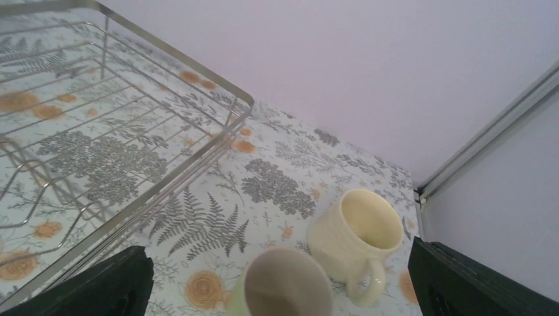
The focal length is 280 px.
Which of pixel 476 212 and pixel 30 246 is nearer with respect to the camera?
pixel 30 246

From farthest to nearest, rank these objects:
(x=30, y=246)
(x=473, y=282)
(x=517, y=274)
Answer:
1. (x=517, y=274)
2. (x=30, y=246)
3. (x=473, y=282)

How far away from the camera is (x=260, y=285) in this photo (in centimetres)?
29.3

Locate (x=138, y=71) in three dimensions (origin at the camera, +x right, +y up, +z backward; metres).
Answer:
(-0.262, 0.164, -0.517)

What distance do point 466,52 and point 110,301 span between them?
1.771 ft

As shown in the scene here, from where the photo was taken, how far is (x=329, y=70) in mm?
516

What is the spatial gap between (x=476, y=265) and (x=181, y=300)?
291mm

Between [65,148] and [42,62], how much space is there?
0.648ft

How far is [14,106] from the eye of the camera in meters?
0.376

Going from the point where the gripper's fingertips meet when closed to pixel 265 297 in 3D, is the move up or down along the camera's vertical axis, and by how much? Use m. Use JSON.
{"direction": "down", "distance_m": 0.114}

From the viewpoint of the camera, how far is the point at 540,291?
1.063 feet

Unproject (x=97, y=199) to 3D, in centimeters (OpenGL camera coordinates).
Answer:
(-21.5, -4.6, -33.1)

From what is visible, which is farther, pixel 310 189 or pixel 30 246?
pixel 310 189

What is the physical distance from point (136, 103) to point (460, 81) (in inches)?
21.18

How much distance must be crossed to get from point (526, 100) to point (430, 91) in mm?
140

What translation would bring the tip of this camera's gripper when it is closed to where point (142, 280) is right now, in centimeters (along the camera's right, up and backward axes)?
(-4.7, -0.5, 0.5)

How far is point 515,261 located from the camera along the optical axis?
36.4cm

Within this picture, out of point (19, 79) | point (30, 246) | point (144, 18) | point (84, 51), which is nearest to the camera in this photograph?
point (30, 246)

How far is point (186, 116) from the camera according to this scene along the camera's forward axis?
1.581 ft

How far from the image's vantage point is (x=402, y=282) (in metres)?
0.402

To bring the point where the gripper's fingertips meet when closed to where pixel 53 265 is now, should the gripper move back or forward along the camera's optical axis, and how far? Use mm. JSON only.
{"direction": "forward", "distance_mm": 83}

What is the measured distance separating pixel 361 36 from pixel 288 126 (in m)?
0.207

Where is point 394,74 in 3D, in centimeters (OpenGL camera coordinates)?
(19.8, 15.1, -49.0)

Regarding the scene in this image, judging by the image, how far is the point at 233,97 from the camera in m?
0.565

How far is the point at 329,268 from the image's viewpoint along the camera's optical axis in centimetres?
35.7

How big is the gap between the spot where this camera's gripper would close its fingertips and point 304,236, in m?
0.312

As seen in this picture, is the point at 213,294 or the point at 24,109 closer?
the point at 213,294
